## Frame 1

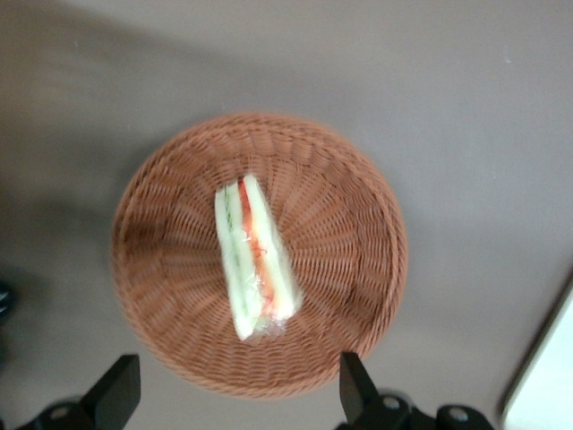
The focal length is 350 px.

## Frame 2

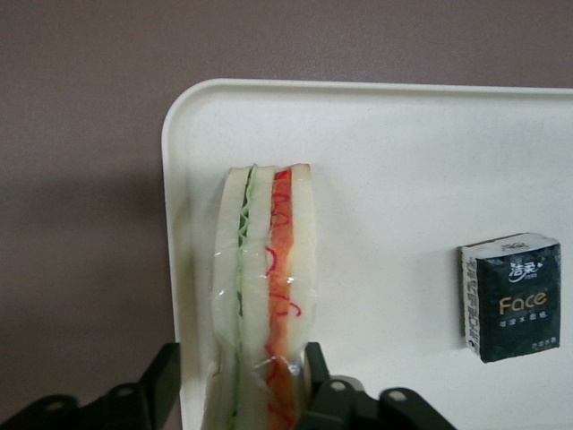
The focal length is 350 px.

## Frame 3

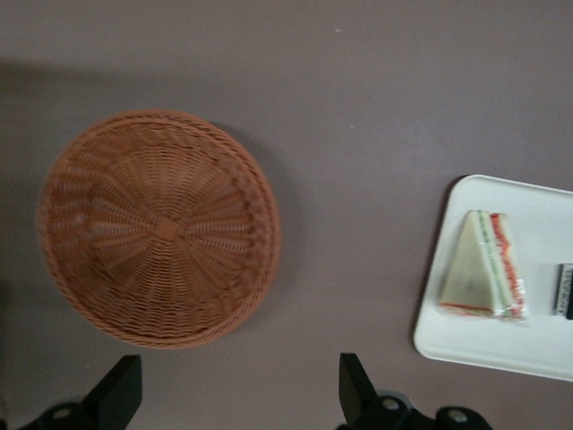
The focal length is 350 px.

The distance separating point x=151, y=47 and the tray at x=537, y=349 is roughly 671mm.
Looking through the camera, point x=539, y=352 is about 499mm away.
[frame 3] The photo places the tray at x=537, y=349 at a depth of 498mm.
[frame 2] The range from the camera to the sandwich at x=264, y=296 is 149mm.
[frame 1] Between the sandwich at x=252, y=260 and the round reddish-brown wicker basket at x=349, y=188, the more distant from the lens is the round reddish-brown wicker basket.
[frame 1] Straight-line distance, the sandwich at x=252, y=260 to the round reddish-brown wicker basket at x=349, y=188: 126mm.
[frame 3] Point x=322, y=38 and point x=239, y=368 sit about 462mm from each other.
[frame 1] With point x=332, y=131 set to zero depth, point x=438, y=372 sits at 58mm.
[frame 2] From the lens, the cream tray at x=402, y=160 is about 217mm away.
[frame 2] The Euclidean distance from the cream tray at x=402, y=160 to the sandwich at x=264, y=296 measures 127mm.
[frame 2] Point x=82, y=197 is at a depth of 200mm.
